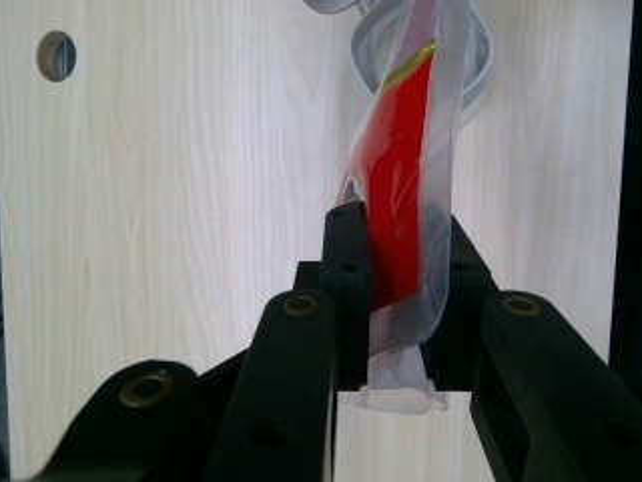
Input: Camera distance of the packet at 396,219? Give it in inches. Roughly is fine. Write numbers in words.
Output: four inches
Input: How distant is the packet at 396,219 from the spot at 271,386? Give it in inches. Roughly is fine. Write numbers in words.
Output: two inches
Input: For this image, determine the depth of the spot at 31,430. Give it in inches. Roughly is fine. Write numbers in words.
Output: twenty inches
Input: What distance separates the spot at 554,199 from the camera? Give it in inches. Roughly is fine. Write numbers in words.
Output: twelve inches
